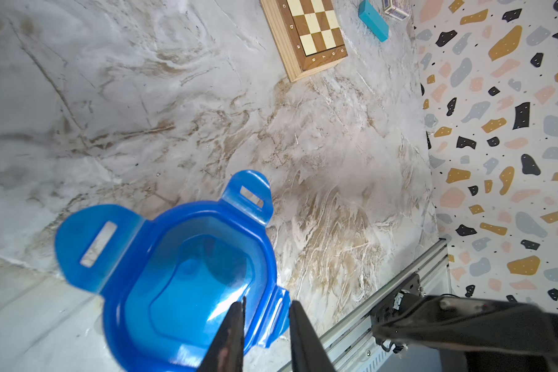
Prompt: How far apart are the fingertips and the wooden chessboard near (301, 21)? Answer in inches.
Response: The wooden chessboard is located 14.1 in from the end effector's fingertips.

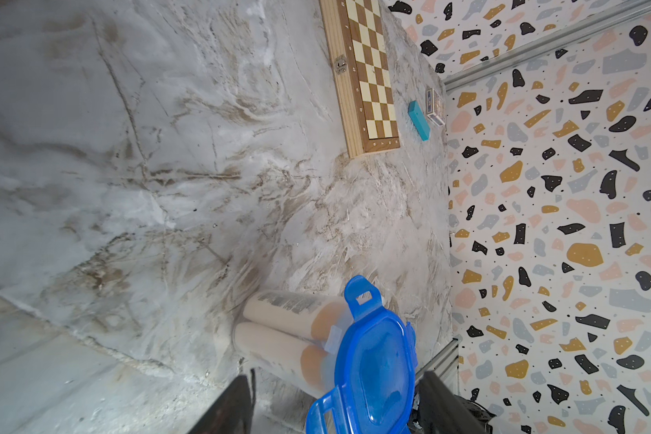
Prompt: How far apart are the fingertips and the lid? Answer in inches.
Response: The lid is located 3.5 in from the end effector's fingertips.

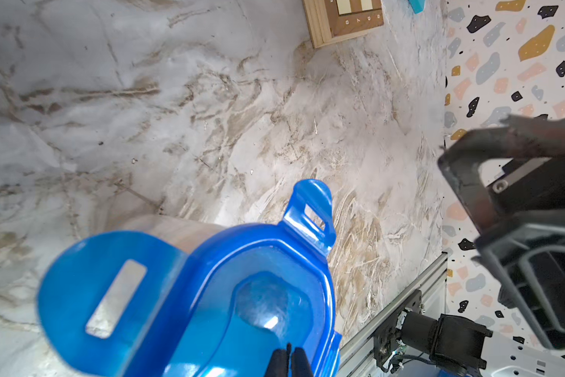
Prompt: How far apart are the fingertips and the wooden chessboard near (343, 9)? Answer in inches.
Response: The wooden chessboard near (343, 9) is located 13.1 in from the end effector's fingertips.

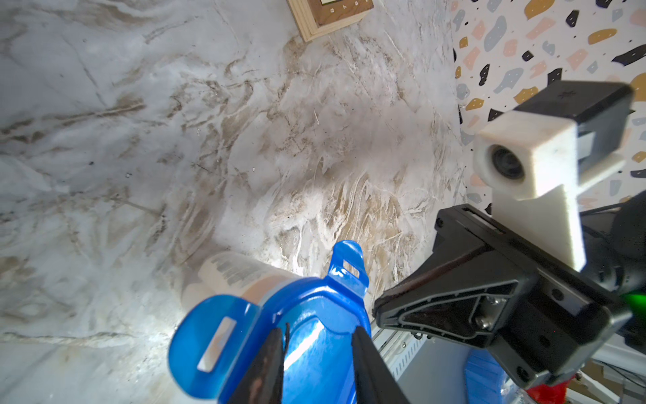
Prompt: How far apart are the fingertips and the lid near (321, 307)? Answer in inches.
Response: The lid near (321, 307) is located 0.6 in from the end effector's fingertips.

